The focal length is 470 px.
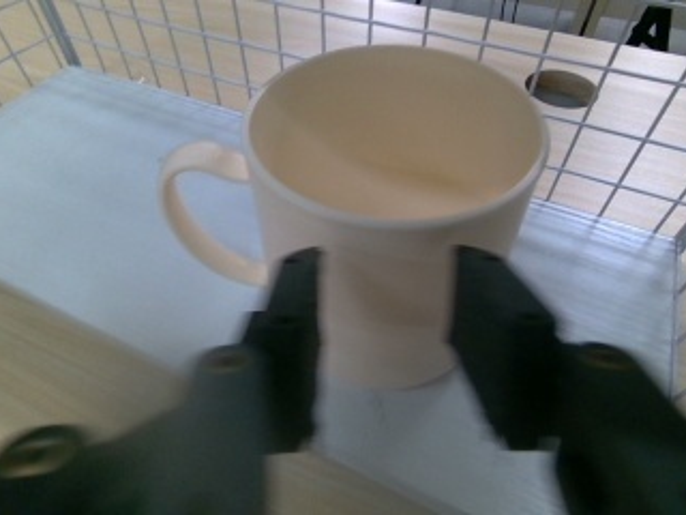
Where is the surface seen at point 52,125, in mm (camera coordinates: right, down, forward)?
(-178, -81, 284)

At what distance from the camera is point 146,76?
0.34 meters

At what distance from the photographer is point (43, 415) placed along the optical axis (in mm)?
184

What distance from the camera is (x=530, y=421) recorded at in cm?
7.7

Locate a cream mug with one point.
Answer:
[397,204]

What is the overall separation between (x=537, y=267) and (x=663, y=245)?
0.211 ft

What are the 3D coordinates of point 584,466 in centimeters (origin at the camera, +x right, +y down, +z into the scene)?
(3.2, 2.7, 6.0)

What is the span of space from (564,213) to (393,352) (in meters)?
0.14

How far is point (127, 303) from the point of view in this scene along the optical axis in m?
0.20

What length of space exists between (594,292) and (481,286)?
0.15 metres

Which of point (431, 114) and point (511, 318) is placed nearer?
point (511, 318)

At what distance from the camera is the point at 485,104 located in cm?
14.0

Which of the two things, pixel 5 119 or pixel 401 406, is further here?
pixel 5 119

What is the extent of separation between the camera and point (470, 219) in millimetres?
90

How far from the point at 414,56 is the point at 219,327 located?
4.98 inches

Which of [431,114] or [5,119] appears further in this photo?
[5,119]

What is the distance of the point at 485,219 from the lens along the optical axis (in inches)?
3.61

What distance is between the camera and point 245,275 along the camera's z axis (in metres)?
0.18
